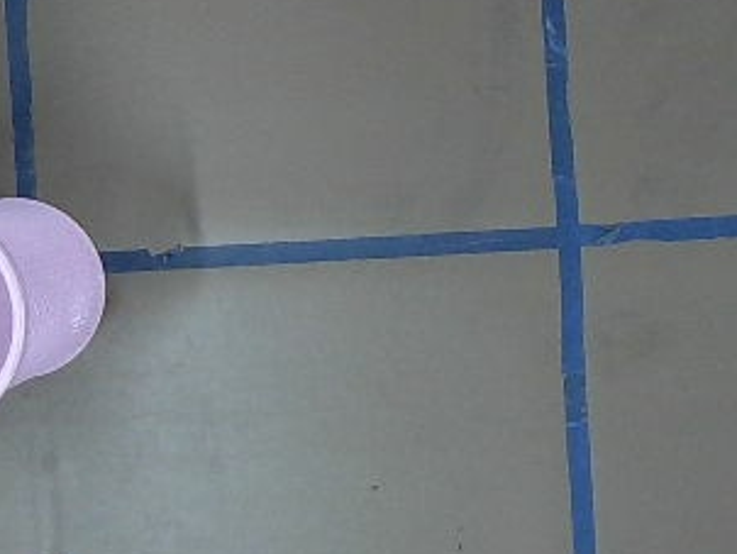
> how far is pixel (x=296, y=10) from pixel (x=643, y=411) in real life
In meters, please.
The distance is about 0.239 meters.
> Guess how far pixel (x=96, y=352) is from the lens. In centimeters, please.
53.6 centimeters from the camera.
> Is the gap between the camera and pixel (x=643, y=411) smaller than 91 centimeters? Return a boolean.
True
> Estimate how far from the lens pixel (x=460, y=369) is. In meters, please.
0.518 meters or so.
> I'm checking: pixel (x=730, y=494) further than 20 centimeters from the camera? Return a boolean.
True
